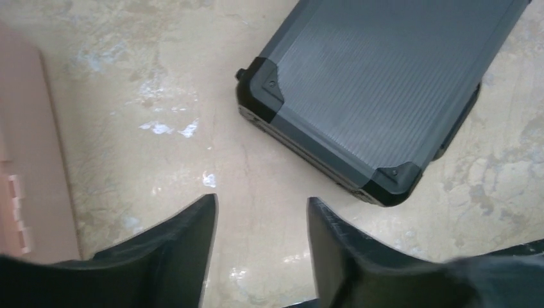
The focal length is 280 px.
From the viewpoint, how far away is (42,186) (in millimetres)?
274

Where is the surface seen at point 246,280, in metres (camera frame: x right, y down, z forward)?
(-0.038, 0.161, 0.354)

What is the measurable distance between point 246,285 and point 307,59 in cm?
28.2

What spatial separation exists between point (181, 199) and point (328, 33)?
259 millimetres

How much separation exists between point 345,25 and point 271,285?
0.320 metres

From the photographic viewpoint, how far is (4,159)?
0.761ft

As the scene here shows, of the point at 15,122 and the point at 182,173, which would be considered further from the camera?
the point at 182,173

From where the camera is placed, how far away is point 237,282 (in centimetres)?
35.3

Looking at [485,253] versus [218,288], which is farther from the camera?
[485,253]

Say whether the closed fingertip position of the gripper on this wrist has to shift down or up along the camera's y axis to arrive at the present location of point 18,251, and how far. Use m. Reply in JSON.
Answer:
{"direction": "down", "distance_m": 0.056}

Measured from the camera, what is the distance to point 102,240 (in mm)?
338

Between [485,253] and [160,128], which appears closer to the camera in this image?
[160,128]

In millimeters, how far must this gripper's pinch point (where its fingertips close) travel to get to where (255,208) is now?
216

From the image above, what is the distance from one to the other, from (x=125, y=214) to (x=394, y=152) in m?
0.322

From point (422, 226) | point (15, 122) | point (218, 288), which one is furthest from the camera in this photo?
point (422, 226)

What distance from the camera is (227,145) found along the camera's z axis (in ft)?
1.178

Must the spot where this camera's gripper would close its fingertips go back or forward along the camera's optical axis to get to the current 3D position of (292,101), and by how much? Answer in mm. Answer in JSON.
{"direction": "forward", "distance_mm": 121}

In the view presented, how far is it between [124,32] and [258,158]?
0.237 metres

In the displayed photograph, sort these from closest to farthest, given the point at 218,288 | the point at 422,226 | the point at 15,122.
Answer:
the point at 15,122, the point at 218,288, the point at 422,226

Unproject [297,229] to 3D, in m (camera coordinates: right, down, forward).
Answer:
(0.030, 0.098, 0.364)

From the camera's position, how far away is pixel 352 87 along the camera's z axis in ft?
0.909

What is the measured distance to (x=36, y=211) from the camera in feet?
0.838

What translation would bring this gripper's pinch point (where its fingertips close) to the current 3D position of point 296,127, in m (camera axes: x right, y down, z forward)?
(0.028, -0.051, 0.119)

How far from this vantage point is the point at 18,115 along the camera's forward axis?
0.872 feet

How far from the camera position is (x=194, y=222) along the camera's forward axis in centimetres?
11.4

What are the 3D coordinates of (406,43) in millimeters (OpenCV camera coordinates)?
(136, -115, 285)

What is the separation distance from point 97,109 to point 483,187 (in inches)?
21.04
